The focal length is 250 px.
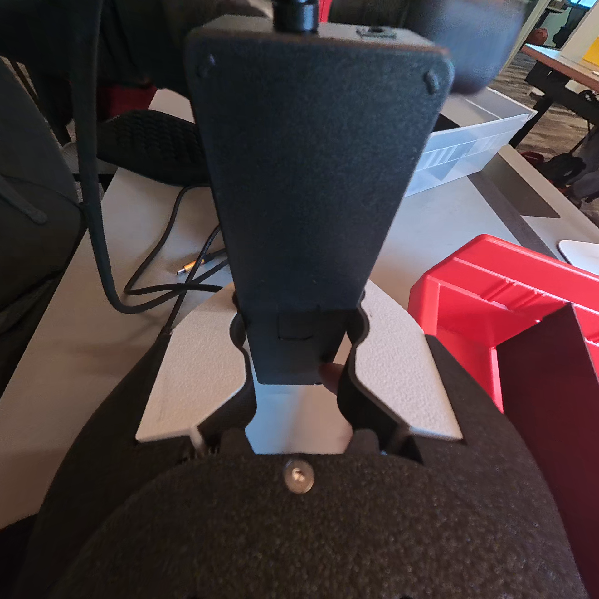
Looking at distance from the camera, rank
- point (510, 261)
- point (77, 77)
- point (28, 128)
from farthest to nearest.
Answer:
point (28, 128), point (510, 261), point (77, 77)

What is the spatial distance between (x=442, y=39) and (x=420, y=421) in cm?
10.8

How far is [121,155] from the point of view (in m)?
0.314

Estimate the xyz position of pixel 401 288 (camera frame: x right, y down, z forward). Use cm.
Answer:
(11.7, -1.2, 28.6)

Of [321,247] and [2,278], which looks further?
[2,278]

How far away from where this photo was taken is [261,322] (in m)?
0.105

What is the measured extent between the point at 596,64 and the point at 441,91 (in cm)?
267.4

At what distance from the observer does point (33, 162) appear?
236mm

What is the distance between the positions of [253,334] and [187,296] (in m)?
0.152

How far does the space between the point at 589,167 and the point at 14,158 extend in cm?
263.9

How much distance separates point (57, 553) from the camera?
0.043 metres

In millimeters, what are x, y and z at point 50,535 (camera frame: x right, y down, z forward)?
(-45, 42, 45)

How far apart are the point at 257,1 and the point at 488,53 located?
105.3 centimetres

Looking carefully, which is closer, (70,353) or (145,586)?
(145,586)

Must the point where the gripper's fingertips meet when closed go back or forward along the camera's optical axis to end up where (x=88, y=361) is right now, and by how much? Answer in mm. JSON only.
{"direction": "forward", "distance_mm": 48}

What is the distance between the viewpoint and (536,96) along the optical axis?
3.701 m

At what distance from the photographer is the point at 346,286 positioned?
8.7cm

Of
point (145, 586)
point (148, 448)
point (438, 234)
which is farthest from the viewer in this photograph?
point (438, 234)

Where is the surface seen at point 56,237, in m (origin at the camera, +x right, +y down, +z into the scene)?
(-0.228, -0.058, 0.236)

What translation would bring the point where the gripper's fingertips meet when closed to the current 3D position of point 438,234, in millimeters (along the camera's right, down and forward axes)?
(195, -83, 208)

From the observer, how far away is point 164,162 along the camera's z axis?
12.22 inches

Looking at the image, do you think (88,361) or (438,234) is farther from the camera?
(438,234)

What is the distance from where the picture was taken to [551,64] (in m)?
1.413

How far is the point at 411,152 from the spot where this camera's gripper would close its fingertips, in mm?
98

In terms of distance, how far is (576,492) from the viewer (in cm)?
14.7

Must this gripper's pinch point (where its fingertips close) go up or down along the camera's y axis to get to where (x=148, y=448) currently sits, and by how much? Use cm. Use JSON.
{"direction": "down", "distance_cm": 4.3}

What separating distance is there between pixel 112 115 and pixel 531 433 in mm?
1008
